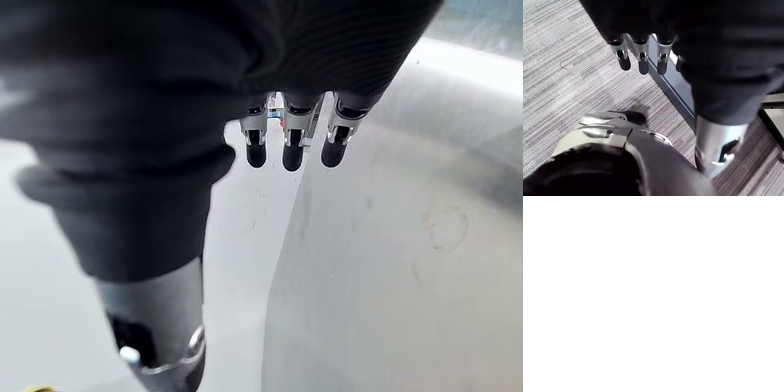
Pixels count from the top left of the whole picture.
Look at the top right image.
the spot at pixel (531, 111) rearward offset from the spot at pixel (611, 38) = 0.39 m
the spot at pixel (736, 183) rearward offset from the spot at pixel (541, 97) = 0.11 m
the spot at pixel (573, 101) rearward offset from the spot at pixel (604, 158) = 0.41 m
the carpeted floor located at (560, 81) rearward offset from the spot at pixel (665, 69) = 0.34 m
line length the carpeted floor located at (560, 81) to the spot at pixel (665, 69) = 0.54 m
